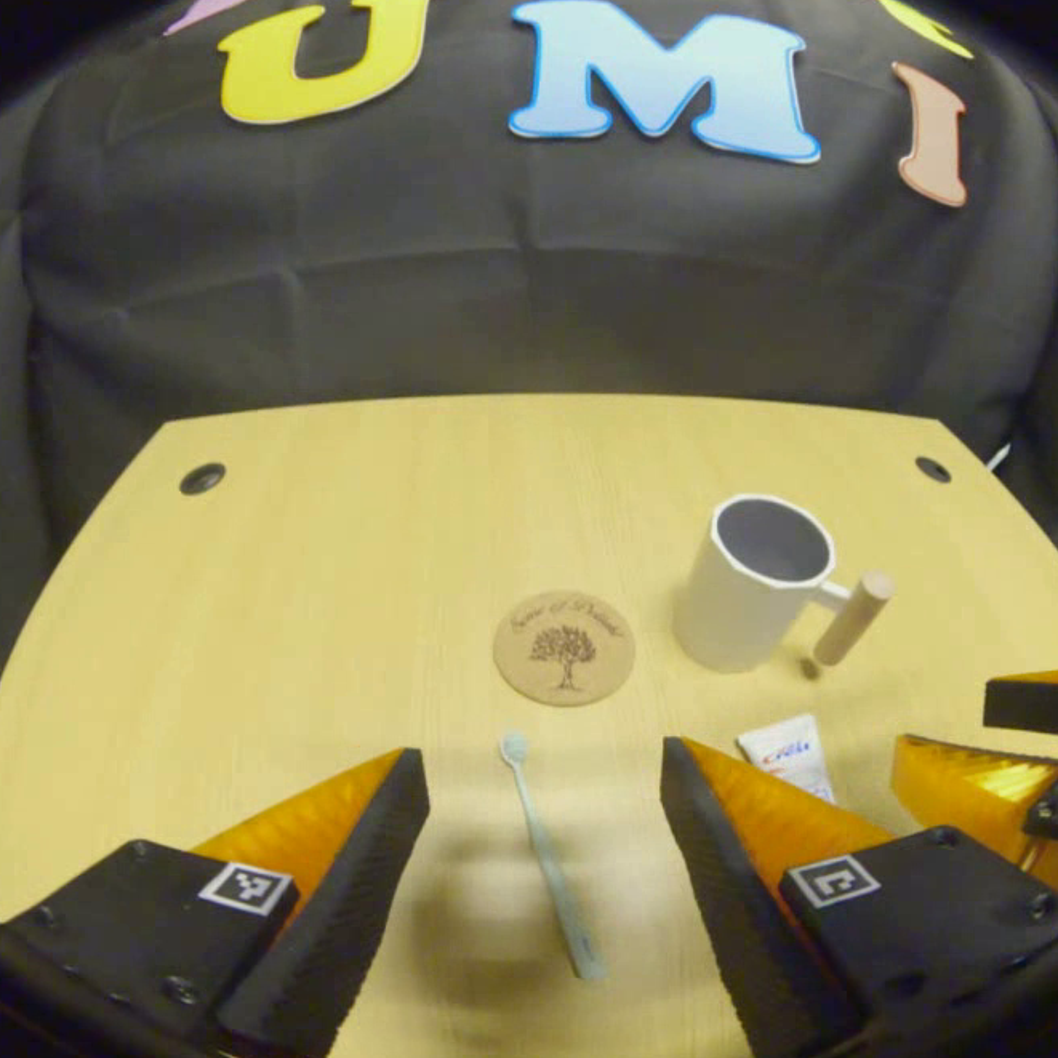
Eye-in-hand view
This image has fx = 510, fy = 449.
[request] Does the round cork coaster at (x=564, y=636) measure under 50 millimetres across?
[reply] No
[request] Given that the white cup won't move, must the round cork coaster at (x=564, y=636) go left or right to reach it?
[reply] right
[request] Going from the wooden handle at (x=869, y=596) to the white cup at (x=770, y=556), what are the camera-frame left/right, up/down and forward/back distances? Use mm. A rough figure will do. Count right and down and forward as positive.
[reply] [-32, -25, +76]
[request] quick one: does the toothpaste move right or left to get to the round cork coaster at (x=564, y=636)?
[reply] left
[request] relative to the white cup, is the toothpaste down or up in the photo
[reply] down
